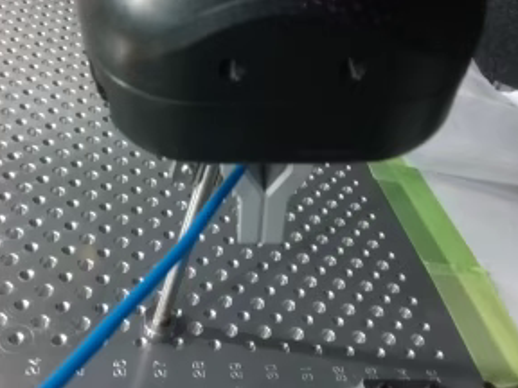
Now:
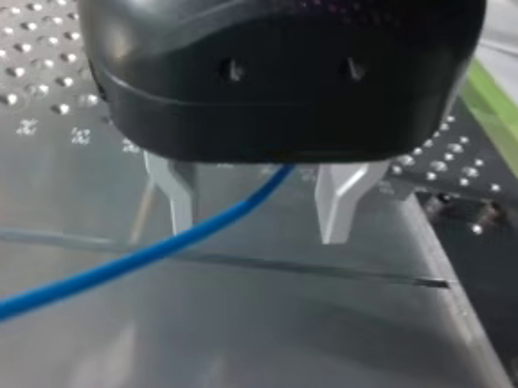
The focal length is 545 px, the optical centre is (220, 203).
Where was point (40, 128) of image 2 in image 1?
[43, 366]
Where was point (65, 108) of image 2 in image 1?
[64, 338]
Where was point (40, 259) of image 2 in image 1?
out of view
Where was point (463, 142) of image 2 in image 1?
[412, 304]
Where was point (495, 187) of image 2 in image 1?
[440, 354]
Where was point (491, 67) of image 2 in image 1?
[447, 201]
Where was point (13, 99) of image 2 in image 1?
[21, 337]
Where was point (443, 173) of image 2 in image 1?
[392, 347]
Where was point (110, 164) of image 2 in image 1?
out of view
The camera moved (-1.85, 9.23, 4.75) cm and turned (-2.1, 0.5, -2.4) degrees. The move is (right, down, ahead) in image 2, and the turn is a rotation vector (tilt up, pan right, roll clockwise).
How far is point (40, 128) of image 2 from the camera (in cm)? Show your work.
Same point in image 1: (43, 366)
Lens distortion: small
With the camera's turn undone = (43, 366) rotated by (2.1, -0.5, 2.4) degrees = (33, 337)
Shift in y = 337 - 128 = 209 px
Pixels from centre = 337 - 203 = 134 px
Depth = (focal length · move down - pixels from centre · move ahead) / shift = (545 · 9.23 - 134 · 4.75) / 209 = (5030.35 - 636.5) / 209 = 4393.85 / 209 = 21.0 cm
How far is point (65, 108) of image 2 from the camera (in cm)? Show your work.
Same point in image 1: (64, 338)
Lens distortion: small
With the camera's turn undone = (64, 338) rotated by (2.1, -0.5, 2.4) degrees = (55, 311)
Shift in y = 311 - 108 = 203 px
Pixels from centre = 311 - 203 = 108 px
Depth = (focal length · move down - pixels from centre · move ahead) / shift = (545 · 9.23 - 108 · 4.75) / 203 = (5030.35 - 513) / 203 = 4517.35 / 203 = 22.3 cm
